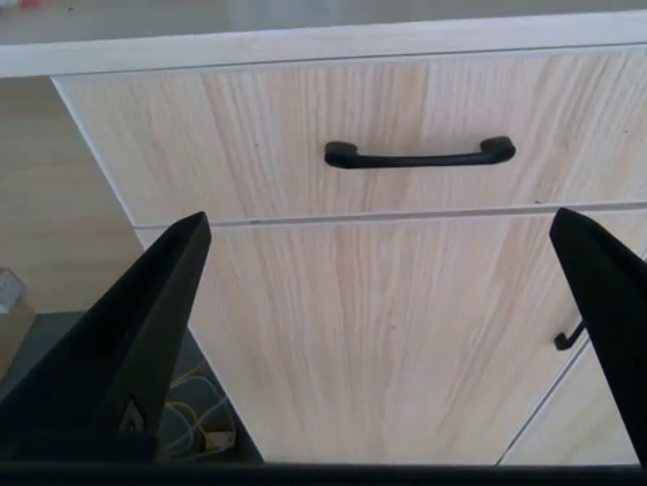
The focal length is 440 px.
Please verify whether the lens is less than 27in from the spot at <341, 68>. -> yes
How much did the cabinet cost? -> I can't tell the cabinet's price from the photo.
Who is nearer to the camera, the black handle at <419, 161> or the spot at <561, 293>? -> the black handle at <419, 161>
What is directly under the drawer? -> A cabinet door
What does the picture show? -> A light wood-grain cabinet with a drawer and doors, seen between two black gripper fingers.
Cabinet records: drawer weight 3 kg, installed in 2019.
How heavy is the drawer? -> The drawer weighs 3 kg.
